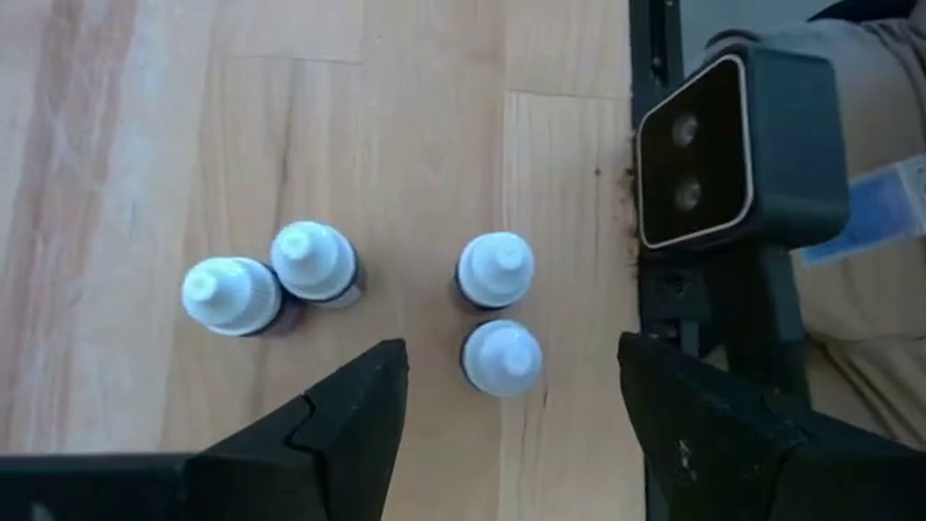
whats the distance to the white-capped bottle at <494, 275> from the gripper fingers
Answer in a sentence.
Right now, the white-capped bottle at <494, 275> is 0.020 m from the gripper tips.
